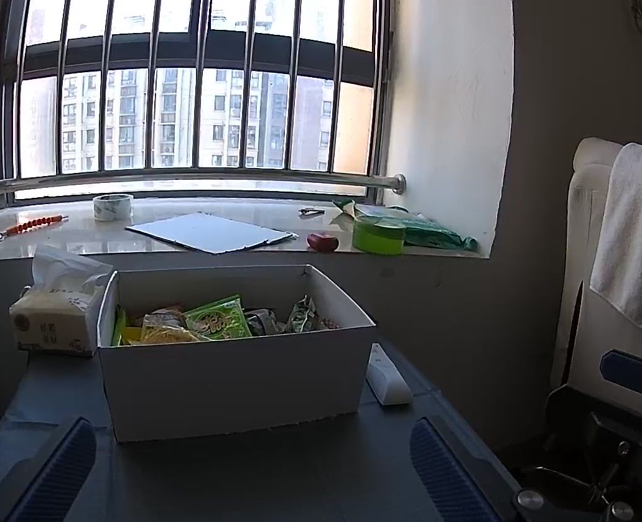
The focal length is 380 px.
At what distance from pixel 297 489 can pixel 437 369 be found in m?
0.631

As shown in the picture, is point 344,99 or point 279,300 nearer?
point 279,300

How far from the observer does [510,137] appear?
2.419ft

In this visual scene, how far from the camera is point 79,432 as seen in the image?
0.081 m

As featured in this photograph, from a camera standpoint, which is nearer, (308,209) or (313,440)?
(313,440)

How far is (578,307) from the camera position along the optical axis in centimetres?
69.4

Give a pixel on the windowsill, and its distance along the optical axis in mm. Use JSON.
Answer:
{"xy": [164, 246], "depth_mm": 604}

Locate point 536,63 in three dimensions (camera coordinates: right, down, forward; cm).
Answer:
(51.3, -46.3, 69.5)

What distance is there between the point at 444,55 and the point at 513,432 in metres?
1.173

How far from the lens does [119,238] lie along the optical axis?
62.6 centimetres

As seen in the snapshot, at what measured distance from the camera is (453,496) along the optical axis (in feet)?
0.261

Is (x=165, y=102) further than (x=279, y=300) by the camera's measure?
Yes

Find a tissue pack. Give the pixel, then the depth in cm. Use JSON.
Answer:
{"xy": [58, 321], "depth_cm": 43.1}

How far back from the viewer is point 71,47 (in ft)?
2.496

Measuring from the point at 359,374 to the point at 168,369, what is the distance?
0.213 meters

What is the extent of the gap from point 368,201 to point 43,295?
1.061m

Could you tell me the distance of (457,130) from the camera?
90.8 centimetres

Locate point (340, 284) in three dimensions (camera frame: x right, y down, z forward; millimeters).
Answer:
(36, 43, 703)

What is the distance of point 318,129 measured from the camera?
106.4cm

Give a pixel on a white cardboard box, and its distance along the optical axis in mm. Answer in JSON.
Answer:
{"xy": [232, 374], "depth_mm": 353}
